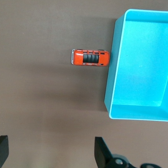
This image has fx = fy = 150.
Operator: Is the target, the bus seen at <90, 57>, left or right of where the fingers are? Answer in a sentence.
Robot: Relative to my fingers, the bus seen at <90, 57> is on my right.
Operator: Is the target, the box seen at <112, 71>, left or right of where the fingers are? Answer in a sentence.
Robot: Relative to my fingers, the box seen at <112, 71> is on my right.
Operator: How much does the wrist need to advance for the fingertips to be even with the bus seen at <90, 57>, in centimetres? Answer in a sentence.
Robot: The approach-axis offset between the TCP and the bus seen at <90, 57> is 31.5 centimetres.
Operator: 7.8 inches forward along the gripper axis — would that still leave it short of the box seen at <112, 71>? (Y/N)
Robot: Y
